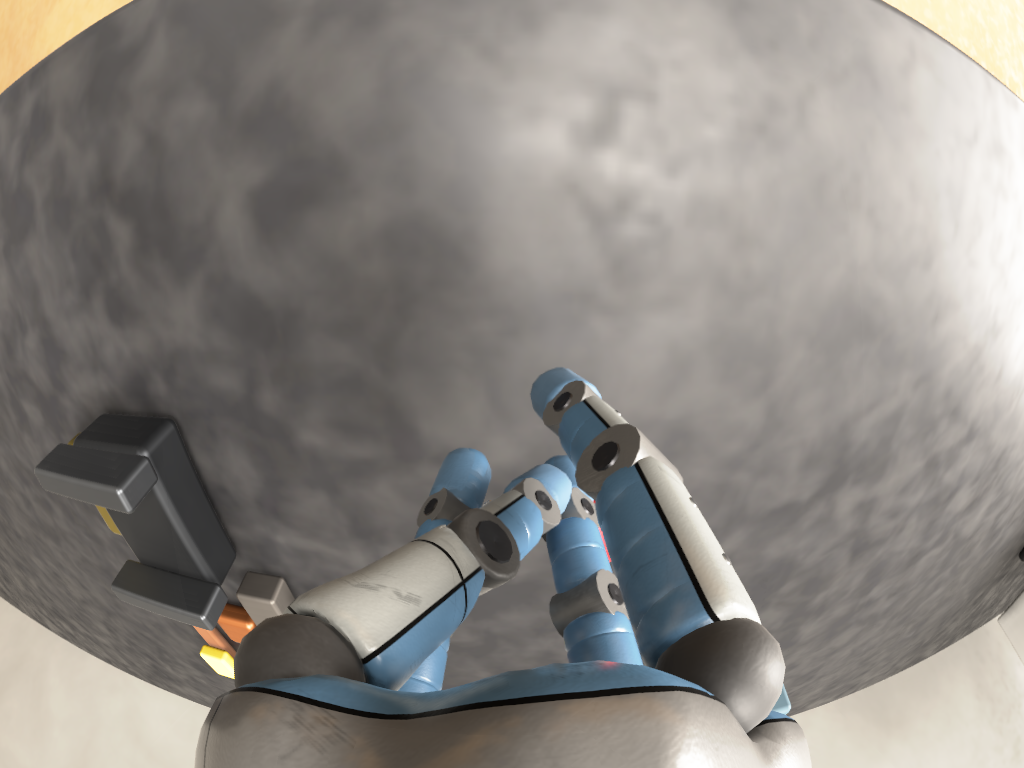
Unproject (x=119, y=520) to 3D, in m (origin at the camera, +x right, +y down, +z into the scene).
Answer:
(-0.298, 0.104, 0.236)

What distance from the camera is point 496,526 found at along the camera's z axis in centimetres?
8.0

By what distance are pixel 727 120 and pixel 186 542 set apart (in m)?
0.409

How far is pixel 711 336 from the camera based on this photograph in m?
0.218

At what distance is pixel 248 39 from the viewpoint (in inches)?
5.58

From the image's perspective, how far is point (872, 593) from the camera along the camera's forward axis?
1.202 ft

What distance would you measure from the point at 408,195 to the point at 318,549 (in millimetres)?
257

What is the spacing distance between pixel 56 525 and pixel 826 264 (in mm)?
783

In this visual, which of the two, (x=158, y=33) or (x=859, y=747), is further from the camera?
(x=859, y=747)

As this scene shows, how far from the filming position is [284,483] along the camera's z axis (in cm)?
26.7

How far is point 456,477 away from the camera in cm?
12.5

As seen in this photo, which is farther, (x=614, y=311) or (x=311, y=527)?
(x=311, y=527)

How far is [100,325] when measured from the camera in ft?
0.687

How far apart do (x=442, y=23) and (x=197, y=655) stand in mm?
740

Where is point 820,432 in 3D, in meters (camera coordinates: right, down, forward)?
(0.206, 0.032, 0.249)

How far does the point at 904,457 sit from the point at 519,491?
362 millimetres

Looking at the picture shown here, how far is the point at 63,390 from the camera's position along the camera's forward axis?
234mm

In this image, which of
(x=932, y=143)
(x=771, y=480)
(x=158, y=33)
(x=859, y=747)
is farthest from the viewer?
(x=859, y=747)

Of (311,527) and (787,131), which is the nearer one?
(787,131)

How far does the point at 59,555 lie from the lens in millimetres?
361

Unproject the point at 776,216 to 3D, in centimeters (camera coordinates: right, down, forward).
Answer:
(13.2, -8.4, 18.6)

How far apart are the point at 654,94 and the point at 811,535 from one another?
0.344 meters

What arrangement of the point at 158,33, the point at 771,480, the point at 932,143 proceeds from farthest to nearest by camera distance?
the point at 771,480
the point at 932,143
the point at 158,33
